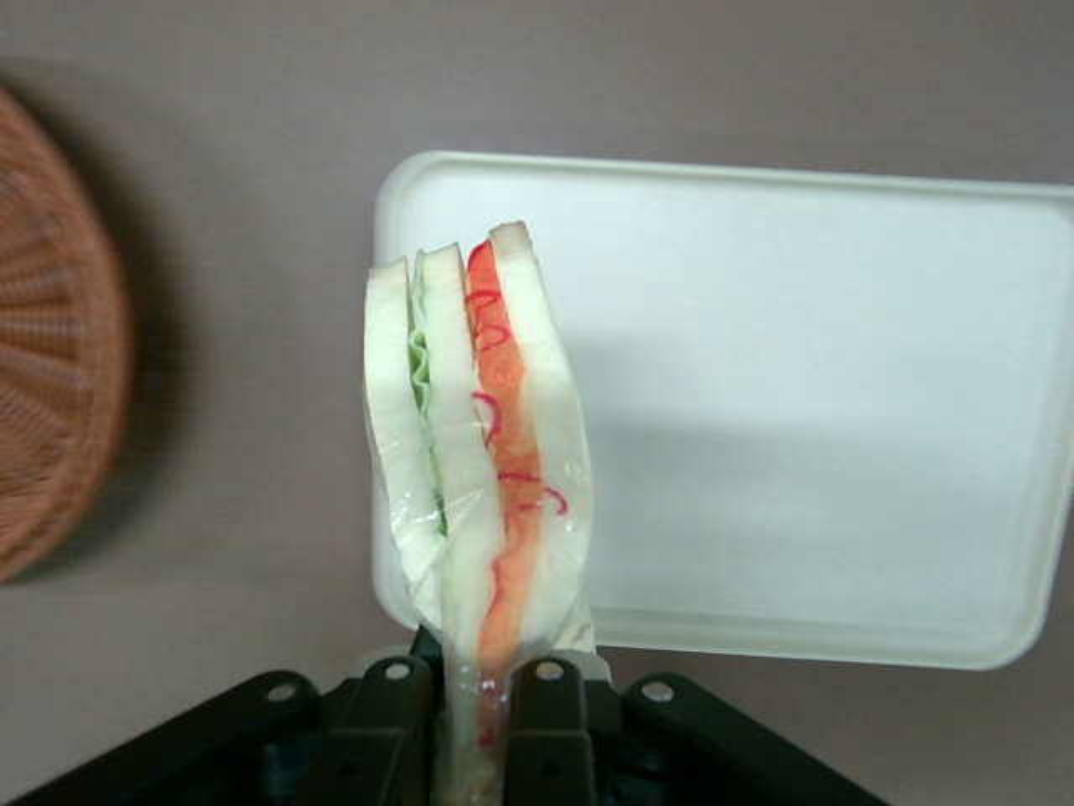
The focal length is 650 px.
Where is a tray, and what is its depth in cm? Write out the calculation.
Location: (823, 361)
Edges: (707, 650), (734, 169)
Apparent size = sqrt((734 - 707)^2 + (650 - 169)^2) = 482 px
Physical size ≈ 26.8 cm
Depth = focal length * physical size / apparent size = 650 * 26.8 / 482 = 36.1 cm
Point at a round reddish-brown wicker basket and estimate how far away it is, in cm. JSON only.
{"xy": [64, 318], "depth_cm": 34.3}
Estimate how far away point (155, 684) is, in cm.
39.8
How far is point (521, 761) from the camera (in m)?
0.087
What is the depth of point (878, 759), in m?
0.392
